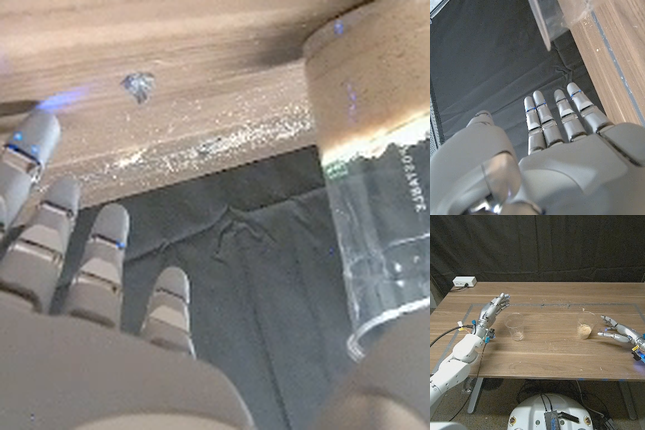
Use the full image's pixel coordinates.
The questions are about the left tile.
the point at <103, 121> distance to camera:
23.3 centimeters
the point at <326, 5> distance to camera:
18.0 centimeters
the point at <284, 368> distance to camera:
79.2 centimeters
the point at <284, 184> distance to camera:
83.4 centimeters
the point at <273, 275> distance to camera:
80.0 centimeters
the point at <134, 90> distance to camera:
19.1 centimeters
